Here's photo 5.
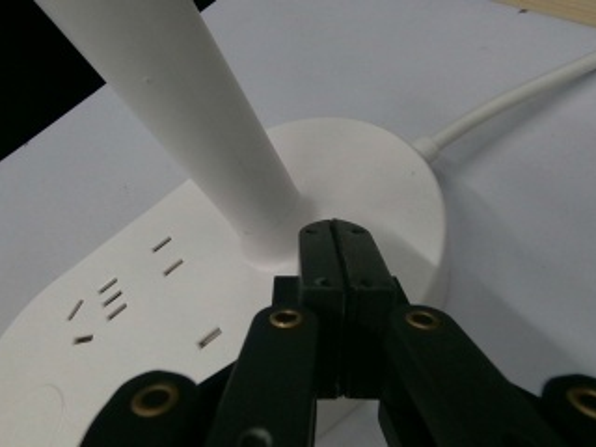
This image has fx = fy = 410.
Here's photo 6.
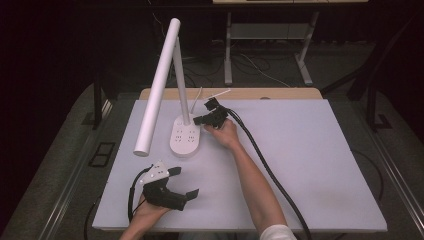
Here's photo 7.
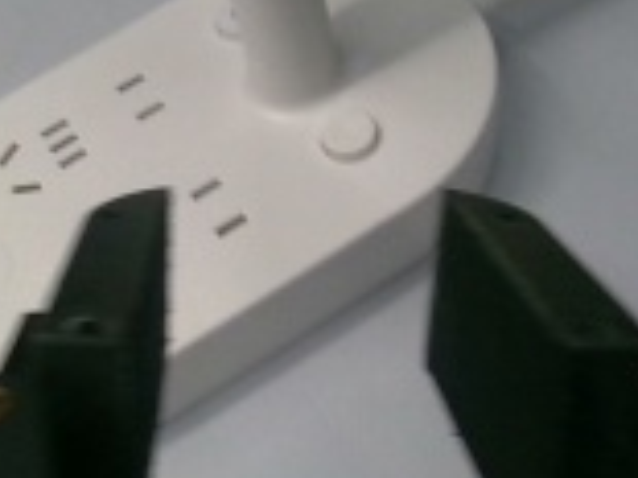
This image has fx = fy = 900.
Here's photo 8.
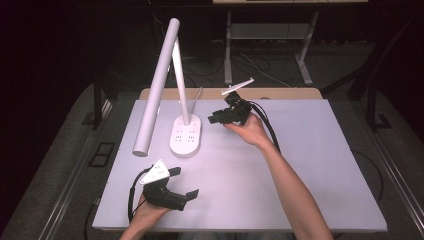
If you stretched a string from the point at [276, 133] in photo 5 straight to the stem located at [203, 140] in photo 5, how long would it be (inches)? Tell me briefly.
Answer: Close to 3.0 in.
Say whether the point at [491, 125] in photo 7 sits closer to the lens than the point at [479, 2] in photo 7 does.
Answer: Yes
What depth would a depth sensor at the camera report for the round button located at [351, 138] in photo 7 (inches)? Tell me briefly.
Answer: 8.8 in from the camera.
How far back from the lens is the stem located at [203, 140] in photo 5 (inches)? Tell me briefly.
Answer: It's 3.5 in away.
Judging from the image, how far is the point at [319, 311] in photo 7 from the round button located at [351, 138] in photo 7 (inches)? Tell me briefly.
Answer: Around 1.7 in, point to point.
